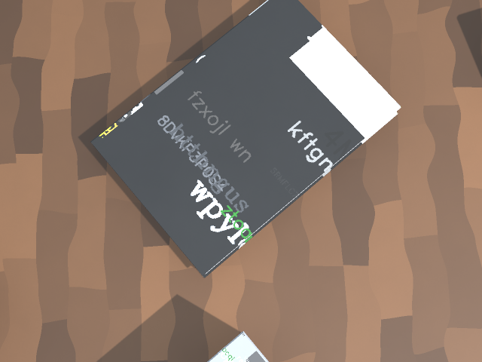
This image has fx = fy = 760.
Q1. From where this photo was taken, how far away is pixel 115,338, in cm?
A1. The camera is separated from pixel 115,338 by 49.2 cm.

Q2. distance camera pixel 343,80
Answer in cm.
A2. The z-distance from the camera to pixel 343,80 is 51.5 cm.

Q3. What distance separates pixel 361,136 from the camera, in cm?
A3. Pixel 361,136 sits 50.5 cm from the camera.

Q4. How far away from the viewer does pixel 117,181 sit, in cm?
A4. Seen from the camera, pixel 117,181 lies at a depth of 51.8 cm.

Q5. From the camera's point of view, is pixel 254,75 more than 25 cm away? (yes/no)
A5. Yes

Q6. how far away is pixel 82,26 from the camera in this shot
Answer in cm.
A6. In camera coordinates, pixel 82,26 has a depth of 54.6 cm.

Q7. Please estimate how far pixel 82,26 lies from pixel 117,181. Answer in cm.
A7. As the crow flies, pixel 82,26 to pixel 117,181 is 11.8 cm.

